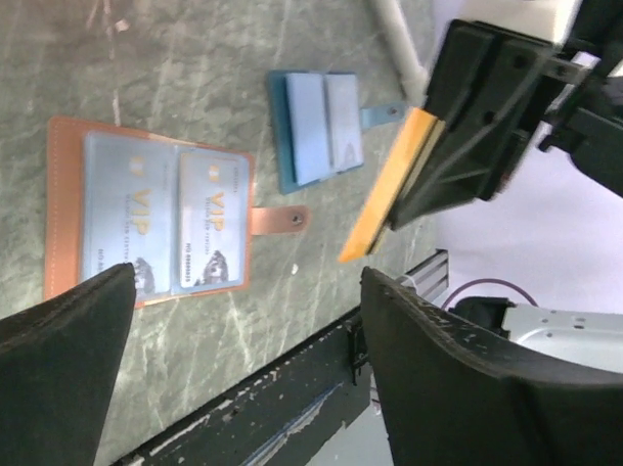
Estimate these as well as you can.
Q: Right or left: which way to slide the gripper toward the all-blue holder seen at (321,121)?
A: right
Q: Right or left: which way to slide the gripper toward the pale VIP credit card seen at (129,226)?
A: left
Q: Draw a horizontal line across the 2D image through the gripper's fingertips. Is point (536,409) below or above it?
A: below
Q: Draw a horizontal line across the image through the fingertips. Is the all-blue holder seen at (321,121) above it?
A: yes
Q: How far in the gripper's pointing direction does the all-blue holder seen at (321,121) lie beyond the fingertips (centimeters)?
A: approx. 25.3 centimeters
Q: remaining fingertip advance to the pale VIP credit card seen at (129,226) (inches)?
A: approx. 3.0 inches
